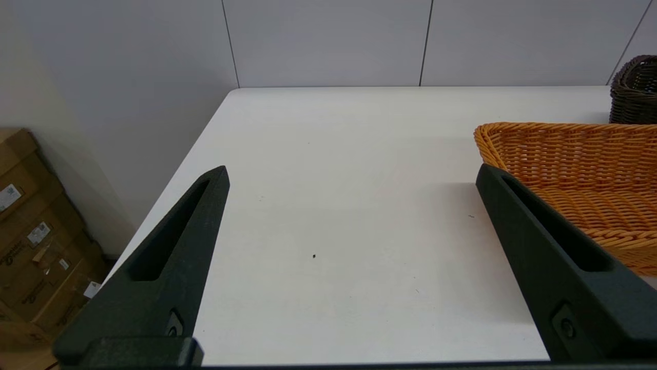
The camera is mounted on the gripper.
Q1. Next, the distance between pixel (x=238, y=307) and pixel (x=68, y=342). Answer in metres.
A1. roughly 0.276 m

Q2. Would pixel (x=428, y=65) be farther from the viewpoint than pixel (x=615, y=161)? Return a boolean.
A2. true

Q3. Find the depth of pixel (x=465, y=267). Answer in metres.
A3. roughly 0.352 m

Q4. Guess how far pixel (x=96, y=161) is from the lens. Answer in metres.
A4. roughly 0.865 m

